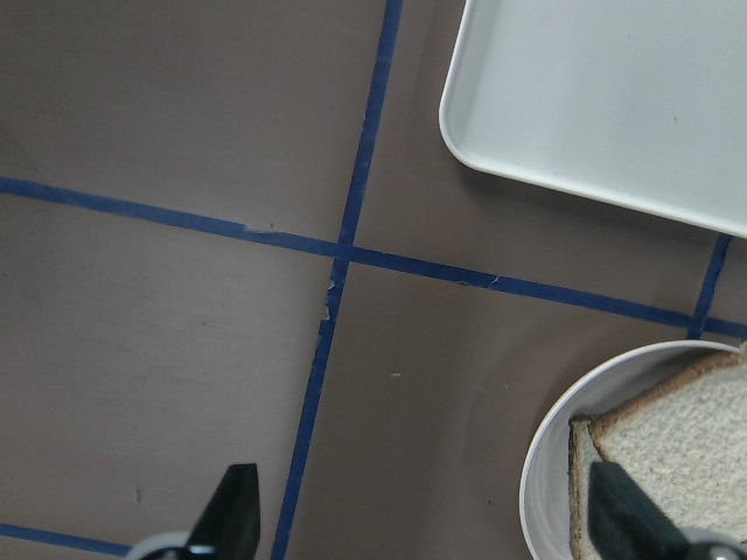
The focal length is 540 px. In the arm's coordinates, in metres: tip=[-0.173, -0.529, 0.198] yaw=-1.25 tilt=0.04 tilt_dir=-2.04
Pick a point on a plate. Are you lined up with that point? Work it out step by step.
Plate: at (636, 370)
Going straight down, the gripper lands at: (388, 326)
Gap right in the picture ~ 0.161 m
Gap up in the picture ~ -0.031 m
Picture right, in the arm's axes = (cos(yaw), sin(yaw)) = (cos(-1.25), sin(-1.25)) = (0.315, -0.949)
Picture up, in the arm's axes = (-sin(yaw), cos(yaw)) = (0.949, 0.315)
Move = gap right * picture right + gap up * picture up = 0.161 * (0.315, -0.949) + (-0.031) * (0.949, 0.315) = (0.021, -0.163) m
Target = tip + move = (-0.173, -0.529) + (0.021, -0.163) = (-0.152, -0.692) m
Length of the move = sqrt(0.021**2 + (-0.163)**2) = 0.164 m
Lined up (within 0.02 m)? 0.164 >= 0.02, so no
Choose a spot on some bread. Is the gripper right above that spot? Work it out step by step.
Bread: at (678, 436)
Going straight down, the gripper lands at: (388, 326)
Gap right in the picture ~ 0.180 m
Gap up in the picture ~ -0.068 m
Picture right, in the arm's axes = (cos(yaw), sin(yaw)) = (cos(-1.25), sin(-1.25)) = (0.315, -0.949)
Picture up, in the arm's axes = (-sin(yaw), cos(yaw)) = (0.949, 0.315)
Move = gap right * picture right + gap up * picture up = 0.180 * (0.315, -0.949) + (-0.068) * (0.949, 0.315) = (-0.008, -0.192) m
Target = tip + move = (-0.173, -0.529) + (-0.008, -0.192) = (-0.181, -0.721) m
Length of the move = sqrt((-0.008)**2 + (-0.192)**2) = 0.192 m
Lined up (within 0.02 m)? 0.192 >= 0.02, so no
